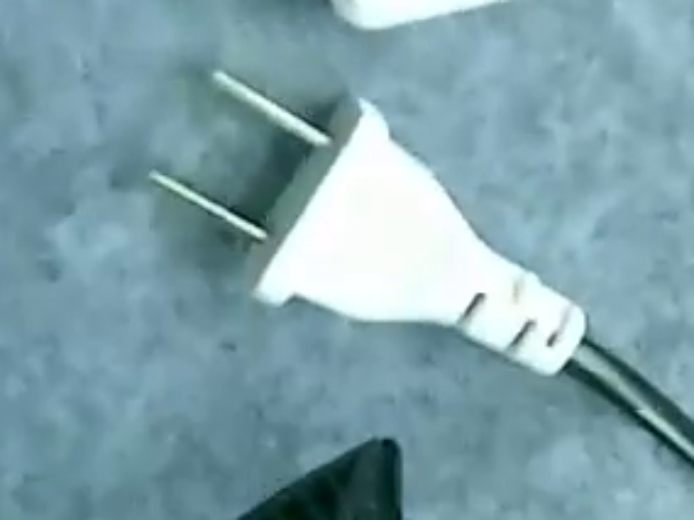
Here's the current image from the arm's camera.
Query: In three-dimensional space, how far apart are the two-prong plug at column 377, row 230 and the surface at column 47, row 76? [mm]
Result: 39 mm
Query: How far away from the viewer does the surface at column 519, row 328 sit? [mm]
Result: 131 mm
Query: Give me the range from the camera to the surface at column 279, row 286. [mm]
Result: 124 mm
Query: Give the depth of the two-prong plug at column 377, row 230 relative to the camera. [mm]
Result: 124 mm
